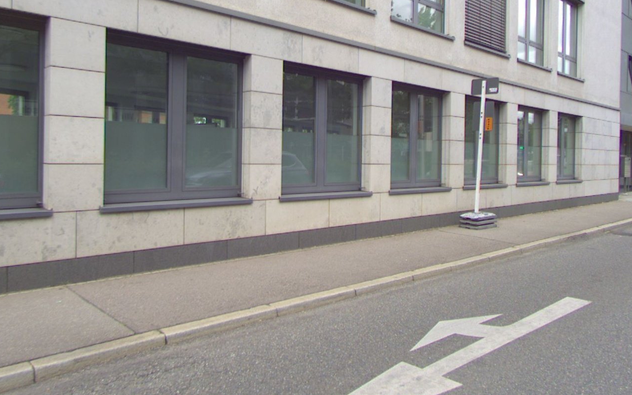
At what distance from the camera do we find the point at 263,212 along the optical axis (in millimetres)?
7093

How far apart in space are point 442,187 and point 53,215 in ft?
25.1

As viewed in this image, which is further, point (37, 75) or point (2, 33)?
point (2, 33)

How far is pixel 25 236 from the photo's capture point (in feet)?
15.9

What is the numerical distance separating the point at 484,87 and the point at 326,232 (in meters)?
5.01

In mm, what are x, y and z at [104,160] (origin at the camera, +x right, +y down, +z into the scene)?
(-2387, -401, 5374)

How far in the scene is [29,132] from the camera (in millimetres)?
5012

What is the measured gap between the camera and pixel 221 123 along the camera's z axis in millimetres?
6773

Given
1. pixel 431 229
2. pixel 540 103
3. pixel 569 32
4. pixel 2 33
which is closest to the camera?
pixel 2 33

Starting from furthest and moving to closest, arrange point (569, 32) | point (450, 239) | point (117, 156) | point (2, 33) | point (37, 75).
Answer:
point (569, 32)
point (450, 239)
point (2, 33)
point (117, 156)
point (37, 75)

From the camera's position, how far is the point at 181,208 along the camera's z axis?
6.16 metres

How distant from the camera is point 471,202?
11413 mm

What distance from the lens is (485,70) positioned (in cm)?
1157

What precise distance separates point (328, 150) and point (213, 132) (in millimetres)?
2333

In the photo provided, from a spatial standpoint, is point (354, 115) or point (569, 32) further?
point (569, 32)

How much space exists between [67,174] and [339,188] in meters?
4.58

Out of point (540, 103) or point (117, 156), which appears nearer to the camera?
point (117, 156)

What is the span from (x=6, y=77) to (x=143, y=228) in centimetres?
217

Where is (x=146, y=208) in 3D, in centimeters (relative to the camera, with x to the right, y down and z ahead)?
(-205, 13, 583)

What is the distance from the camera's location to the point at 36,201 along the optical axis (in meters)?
5.09

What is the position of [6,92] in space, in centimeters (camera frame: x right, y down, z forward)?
(-321, -105, 481)

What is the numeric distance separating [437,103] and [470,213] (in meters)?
2.37

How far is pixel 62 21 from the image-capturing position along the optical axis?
4.93m
